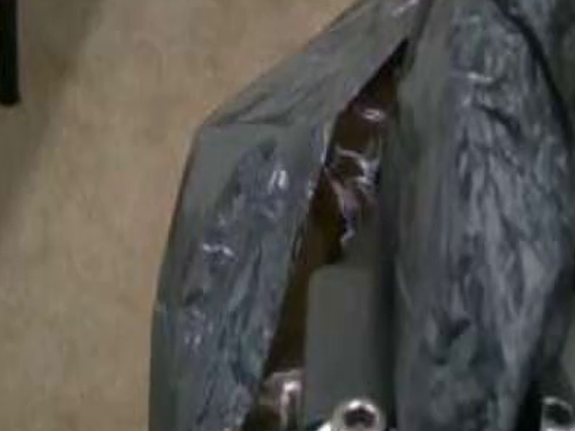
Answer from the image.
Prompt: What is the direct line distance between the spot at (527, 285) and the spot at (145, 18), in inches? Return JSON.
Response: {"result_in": 41.2}

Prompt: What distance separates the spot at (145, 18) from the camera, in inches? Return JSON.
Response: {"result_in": 42.8}

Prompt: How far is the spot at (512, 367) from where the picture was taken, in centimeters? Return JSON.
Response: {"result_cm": 8.8}

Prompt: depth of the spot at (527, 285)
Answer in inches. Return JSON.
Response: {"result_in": 3.7}

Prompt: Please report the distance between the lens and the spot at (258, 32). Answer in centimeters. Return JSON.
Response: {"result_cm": 115.0}

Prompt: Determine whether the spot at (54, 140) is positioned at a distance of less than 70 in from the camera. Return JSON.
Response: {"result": true}

